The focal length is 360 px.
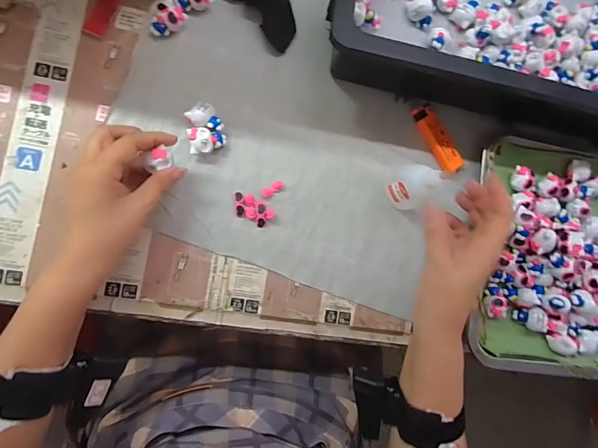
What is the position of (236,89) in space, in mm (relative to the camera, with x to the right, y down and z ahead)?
(-64, -138, 370)

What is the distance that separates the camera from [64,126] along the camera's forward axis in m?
0.336

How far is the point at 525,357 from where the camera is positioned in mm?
391

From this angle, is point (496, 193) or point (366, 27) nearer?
point (496, 193)

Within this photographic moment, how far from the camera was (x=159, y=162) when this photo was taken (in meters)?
0.307

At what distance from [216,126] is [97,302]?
0.197 metres

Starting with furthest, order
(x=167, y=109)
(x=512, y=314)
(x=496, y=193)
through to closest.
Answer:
(x=512, y=314)
(x=167, y=109)
(x=496, y=193)

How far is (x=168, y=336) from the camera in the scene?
440mm

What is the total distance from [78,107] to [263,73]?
0.591 ft

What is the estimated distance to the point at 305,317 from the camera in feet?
1.195

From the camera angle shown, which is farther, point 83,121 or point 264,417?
point 264,417

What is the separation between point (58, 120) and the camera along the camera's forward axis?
33.7 cm

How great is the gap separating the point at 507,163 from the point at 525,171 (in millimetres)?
20

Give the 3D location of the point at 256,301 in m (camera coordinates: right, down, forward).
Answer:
(-0.042, 0.076, 0.357)

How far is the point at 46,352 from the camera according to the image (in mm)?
275

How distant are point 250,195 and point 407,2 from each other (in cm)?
27.3

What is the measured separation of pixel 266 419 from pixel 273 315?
113 millimetres

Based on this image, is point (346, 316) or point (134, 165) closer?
point (134, 165)

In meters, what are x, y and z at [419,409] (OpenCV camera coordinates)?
(0.109, 0.167, 0.325)

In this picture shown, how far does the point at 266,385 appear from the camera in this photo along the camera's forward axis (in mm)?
410

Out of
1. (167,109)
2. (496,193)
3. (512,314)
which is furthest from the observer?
(512,314)

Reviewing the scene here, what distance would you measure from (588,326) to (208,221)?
0.435m

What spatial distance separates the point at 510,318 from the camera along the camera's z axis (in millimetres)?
401
